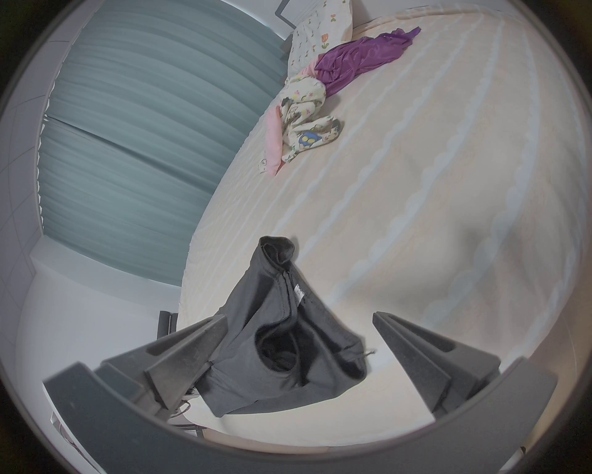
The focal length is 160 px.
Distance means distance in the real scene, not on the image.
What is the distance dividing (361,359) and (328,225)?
152 mm

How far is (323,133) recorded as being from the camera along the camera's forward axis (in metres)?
0.257

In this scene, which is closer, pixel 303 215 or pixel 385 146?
pixel 385 146

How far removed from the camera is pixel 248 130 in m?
1.291

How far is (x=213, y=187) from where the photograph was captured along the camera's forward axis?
59.58 inches

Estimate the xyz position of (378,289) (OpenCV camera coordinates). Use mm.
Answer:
(75, 47, 131)

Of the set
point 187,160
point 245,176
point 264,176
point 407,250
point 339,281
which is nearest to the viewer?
point 407,250

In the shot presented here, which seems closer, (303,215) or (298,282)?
(298,282)

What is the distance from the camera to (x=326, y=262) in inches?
7.37

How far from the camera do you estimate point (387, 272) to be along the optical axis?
0.130 meters

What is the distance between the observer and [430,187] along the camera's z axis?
0.118 m

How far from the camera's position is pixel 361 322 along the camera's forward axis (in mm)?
131

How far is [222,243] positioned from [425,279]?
55.1 cm

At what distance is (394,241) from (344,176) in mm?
118

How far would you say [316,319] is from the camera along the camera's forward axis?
159 mm

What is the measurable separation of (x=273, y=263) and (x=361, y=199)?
0.445 feet

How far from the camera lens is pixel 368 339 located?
0.392 feet

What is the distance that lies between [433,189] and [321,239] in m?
0.138

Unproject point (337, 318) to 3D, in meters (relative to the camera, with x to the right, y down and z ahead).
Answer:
(0.043, 0.083, 0.150)

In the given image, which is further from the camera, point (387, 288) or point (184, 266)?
point (184, 266)

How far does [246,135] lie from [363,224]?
158.0 cm

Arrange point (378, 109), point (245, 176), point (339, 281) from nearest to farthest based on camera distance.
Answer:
1. point (339, 281)
2. point (378, 109)
3. point (245, 176)

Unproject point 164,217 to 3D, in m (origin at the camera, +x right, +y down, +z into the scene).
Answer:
(-1.481, -0.231, 1.488)
